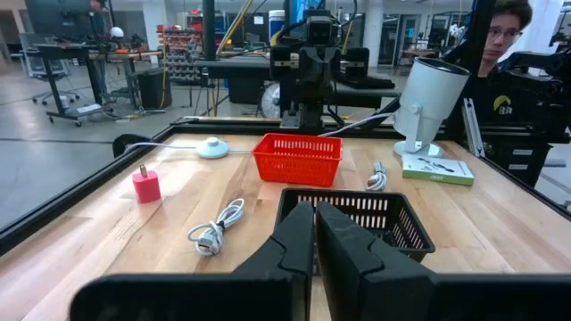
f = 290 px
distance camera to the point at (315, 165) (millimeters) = 493
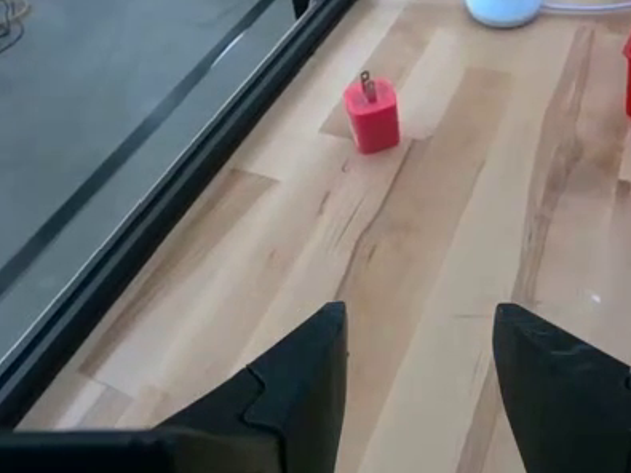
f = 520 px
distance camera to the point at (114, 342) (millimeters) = 324
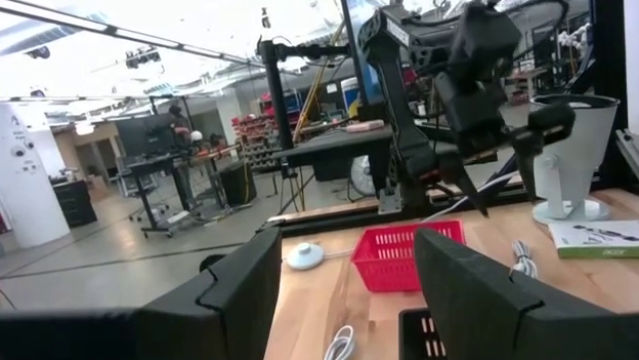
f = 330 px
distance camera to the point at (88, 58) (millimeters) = 4458
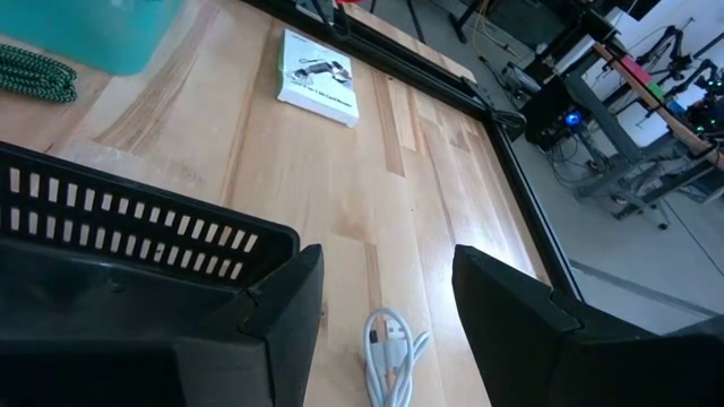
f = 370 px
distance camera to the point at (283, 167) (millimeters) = 300
